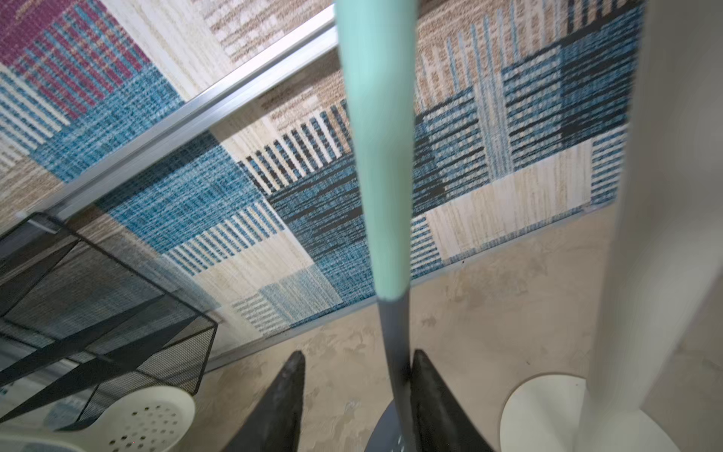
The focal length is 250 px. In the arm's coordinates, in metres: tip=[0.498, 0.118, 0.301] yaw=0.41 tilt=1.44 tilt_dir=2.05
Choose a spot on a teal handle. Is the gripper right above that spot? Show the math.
Teal handle: at (365, 40)
Where the gripper would land: below the picture
Offset right in the picture ≈ 0.044 m
Offset up in the picture ≈ 0.001 m
Picture right, in the arm's axes = (cos(yaw), sin(yaw)) = (cos(0.41), sin(0.41)) = (0.917, 0.399)
Picture up, in the arm's axes = (-sin(yaw), cos(yaw)) = (-0.399, 0.917)
Move = offset right × picture right + offset up × picture up = 0.044 × (0.917, 0.399) + 0.001 × (-0.399, 0.917) = (0.040, 0.018) m
Goal = tip + move = (0.498, 0.118) + (0.040, 0.018) = (0.538, 0.136) m
Length of the move = √(0.040² + 0.018²) = 0.044 m
Lined up (within 0.02 m)? 0.044 ≥ 0.02, so no
